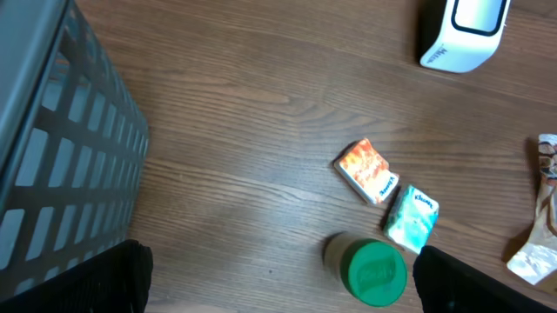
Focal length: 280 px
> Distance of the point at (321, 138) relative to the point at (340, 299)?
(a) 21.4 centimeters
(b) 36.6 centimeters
(a)
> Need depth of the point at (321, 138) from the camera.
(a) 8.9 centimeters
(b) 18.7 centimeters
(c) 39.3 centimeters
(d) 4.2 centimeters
(c)
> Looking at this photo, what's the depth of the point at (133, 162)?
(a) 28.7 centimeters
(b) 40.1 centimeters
(a)
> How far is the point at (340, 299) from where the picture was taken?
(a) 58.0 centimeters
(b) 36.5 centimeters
(b)
